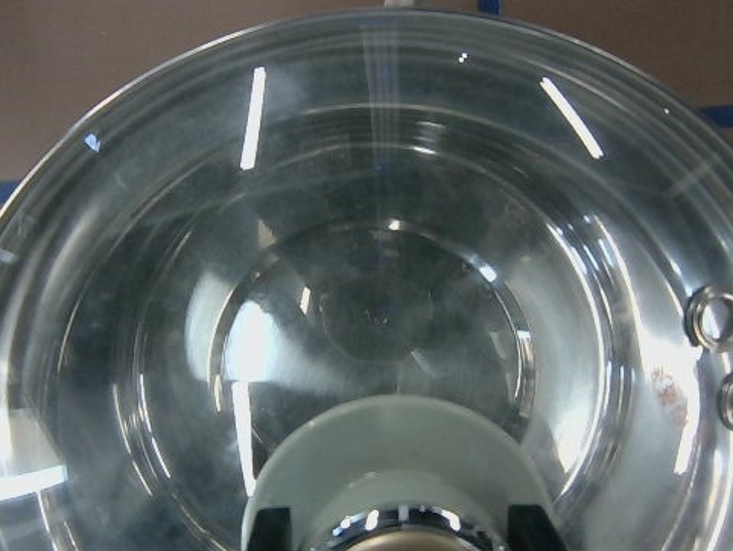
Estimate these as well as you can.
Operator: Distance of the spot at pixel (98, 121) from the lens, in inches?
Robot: roughly 7.0in
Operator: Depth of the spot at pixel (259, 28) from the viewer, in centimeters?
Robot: roughly 17.9cm
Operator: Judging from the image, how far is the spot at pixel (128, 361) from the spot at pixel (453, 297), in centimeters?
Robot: roughly 12.6cm
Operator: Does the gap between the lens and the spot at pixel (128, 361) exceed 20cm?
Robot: yep
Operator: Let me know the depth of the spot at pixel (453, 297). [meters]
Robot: roughly 0.282m
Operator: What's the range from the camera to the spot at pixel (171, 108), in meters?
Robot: roughly 0.187m
